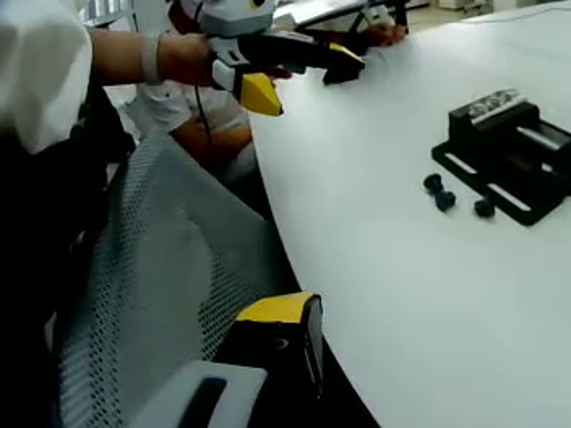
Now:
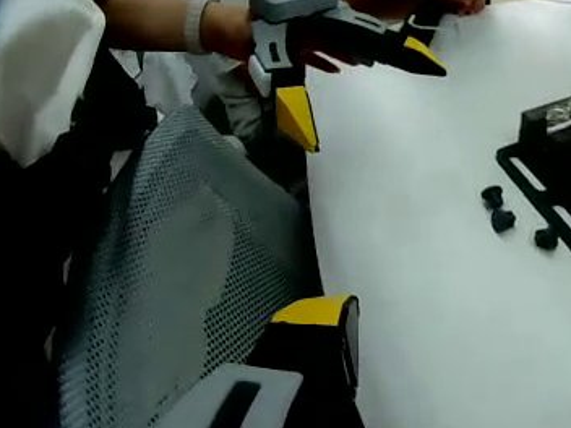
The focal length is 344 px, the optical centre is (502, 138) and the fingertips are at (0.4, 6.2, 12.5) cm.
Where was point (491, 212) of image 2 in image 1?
[434, 196]
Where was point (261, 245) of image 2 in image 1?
[238, 249]
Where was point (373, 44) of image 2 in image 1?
[310, 54]
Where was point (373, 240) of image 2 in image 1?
[333, 229]
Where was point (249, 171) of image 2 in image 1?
[217, 188]
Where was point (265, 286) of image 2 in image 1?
[246, 283]
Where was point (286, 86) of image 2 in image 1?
[251, 73]
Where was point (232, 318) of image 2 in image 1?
[224, 309]
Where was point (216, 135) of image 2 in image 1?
[186, 156]
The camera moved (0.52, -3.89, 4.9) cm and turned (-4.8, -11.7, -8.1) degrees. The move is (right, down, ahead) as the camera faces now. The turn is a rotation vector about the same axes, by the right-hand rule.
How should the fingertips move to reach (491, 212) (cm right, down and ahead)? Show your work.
Same point in image 1: (434, 196)
Lens distortion: small
Without the rotation = (434, 196) rotated by (4.8, 11.7, 8.1) degrees = (500, 161)
Disparity in y = 161 - 212 = -51 px
Pixels from centre = 161 - 138 = 23 px
Depth = (focal length · move down - pixels from centre · move ahead) / disparity = (344 · (-3.89) - 23 · 4.9) / (-51) = (-1338.16 - 112.7) / (-51) = -1450.86 / (-51) = 28.4 cm
Right of the camera = (x - centre x) · depth / focal length = (491 - 502) · 28.4 / 344 = -0.9 cm
Down from the camera = (y - centre y) · depth / focal length = (212 - 138) · 28.4 / 344 = 6.1 cm
Offset = (right, down, depth) - fingertips = (-0.9, 6.1, 28.4) - (0.4, 6.2, 12.5) = (-1.3, -0.1, 15.9) cm
Between the fingers? no
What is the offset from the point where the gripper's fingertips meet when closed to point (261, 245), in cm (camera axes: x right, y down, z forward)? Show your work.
Same point in image 1: (238, 249)
Lens distortion: too large to triangulate
Depth by eye ≈ 22.5 cm
Right of the camera ≈ -20.0 cm
Down from the camera ≈ 8.9 cm
Offset = (right, down, depth) - fingertips = (-20.0, 8.9, 22.5) - (0.4, 6.2, 12.5) = (-20.4, 2.7, 10.0) cm
Between the fingers? no
